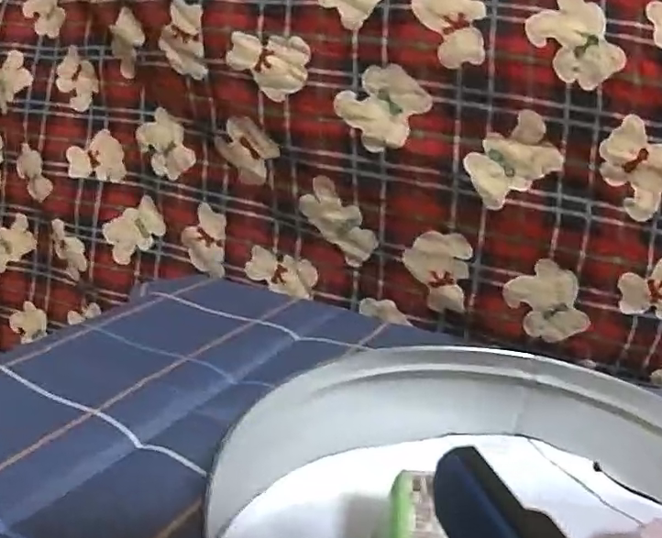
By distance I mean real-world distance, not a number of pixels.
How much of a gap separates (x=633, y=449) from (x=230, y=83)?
0.42 metres

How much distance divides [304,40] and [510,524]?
16.63 inches

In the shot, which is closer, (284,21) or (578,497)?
(578,497)

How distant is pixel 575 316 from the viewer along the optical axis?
432 millimetres

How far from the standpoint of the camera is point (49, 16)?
0.56 meters

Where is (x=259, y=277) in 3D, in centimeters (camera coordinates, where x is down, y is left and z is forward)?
(0.8, 7.1, 55.2)

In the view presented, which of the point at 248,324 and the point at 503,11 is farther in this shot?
the point at 248,324

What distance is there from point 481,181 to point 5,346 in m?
0.63

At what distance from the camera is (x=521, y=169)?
411mm

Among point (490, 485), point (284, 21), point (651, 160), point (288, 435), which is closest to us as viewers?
point (490, 485)

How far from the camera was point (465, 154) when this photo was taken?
0.42 meters

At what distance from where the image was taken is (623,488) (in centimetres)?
27.8

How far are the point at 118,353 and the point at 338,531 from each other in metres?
0.21

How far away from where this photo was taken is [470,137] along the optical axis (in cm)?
41.8

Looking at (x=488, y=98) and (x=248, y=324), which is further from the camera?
(x=248, y=324)

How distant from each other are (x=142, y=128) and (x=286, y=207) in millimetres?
187

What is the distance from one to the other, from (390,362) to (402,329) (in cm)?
20.0

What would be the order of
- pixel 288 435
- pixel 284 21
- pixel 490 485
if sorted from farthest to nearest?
pixel 284 21 → pixel 288 435 → pixel 490 485

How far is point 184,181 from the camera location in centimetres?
55.1

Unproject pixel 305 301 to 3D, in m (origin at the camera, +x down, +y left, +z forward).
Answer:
(0.030, 0.023, 0.523)

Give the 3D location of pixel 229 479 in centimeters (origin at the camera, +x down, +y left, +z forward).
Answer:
(8.0, 3.6, 20.0)

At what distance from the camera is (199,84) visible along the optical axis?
487 millimetres

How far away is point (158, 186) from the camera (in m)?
0.57
